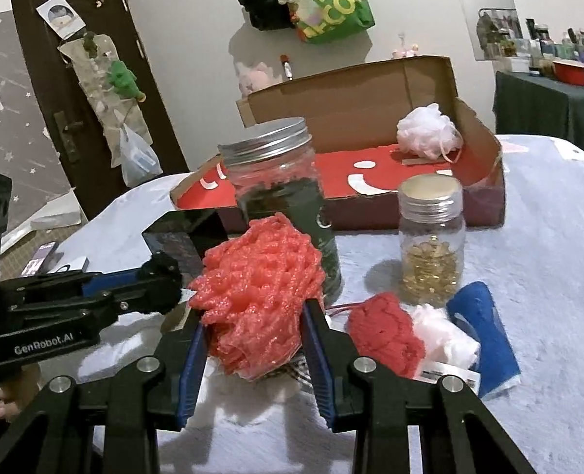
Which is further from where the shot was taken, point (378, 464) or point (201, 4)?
point (201, 4)

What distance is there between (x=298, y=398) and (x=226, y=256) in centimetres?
9.1

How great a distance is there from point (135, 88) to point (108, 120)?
0.246 metres

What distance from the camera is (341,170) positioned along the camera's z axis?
41.8 cm

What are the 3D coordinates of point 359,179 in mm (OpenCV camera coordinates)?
(87, -72, 372)

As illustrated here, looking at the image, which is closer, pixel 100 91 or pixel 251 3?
pixel 251 3

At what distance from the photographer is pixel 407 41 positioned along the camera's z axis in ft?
3.472

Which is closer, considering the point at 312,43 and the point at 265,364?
the point at 265,364

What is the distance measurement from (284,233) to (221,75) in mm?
1592

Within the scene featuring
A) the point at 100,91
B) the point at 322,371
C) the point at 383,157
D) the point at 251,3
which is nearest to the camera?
the point at 322,371

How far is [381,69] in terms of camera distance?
39.6 cm

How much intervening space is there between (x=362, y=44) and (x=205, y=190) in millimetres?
1179

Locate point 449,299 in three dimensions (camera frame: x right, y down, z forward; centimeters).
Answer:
(10.4, 4.1, 17.6)

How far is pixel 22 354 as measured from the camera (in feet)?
0.288

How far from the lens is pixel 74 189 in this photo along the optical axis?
108.0 cm

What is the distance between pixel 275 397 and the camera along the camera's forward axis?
15.3 centimetres

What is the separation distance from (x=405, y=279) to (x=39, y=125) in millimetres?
1396

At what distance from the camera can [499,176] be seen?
19.3 cm

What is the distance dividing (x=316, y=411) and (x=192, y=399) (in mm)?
93

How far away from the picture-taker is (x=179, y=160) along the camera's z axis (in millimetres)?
1760

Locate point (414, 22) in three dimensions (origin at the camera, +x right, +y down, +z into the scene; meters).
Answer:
(0.577, -0.928, 0.992)

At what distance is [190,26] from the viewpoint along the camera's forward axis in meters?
1.286

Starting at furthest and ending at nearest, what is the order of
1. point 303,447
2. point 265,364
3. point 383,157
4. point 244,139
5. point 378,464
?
1. point 383,157
2. point 244,139
3. point 303,447
4. point 265,364
5. point 378,464
